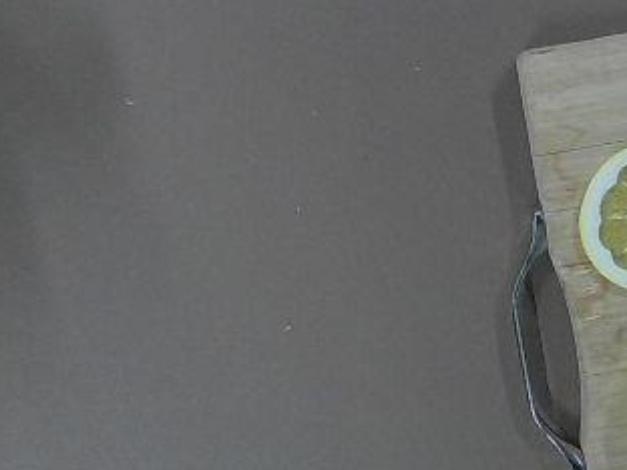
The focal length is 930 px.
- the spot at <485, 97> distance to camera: 36.6 cm
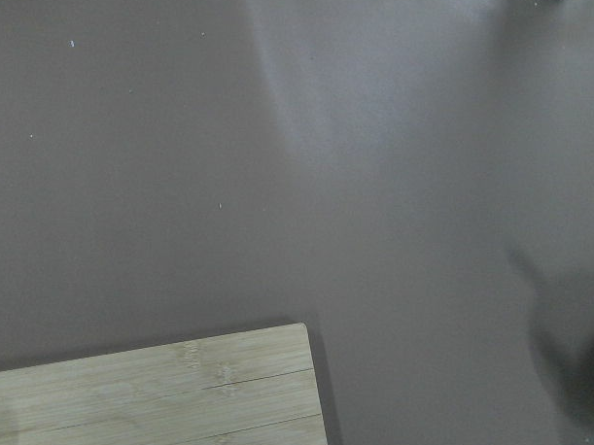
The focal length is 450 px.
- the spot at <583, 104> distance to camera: 47.2 cm
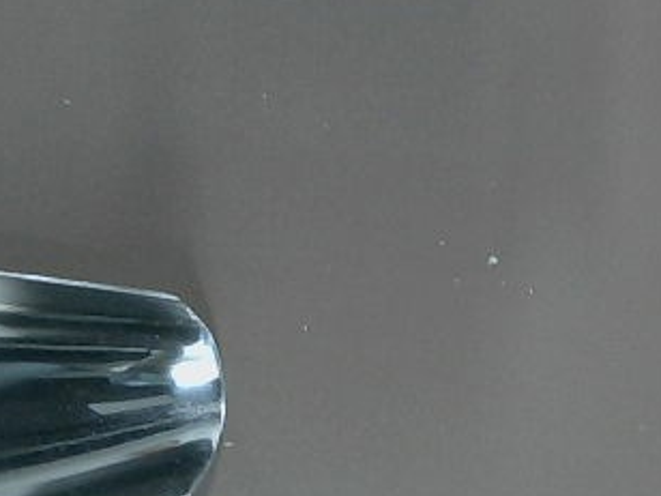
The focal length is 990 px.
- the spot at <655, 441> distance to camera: 35.6 cm
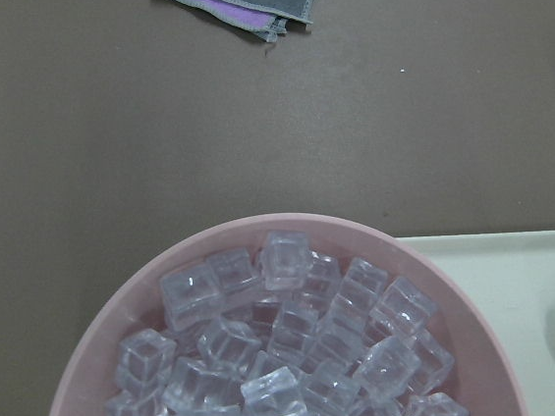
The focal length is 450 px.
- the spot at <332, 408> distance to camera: 21.7 cm
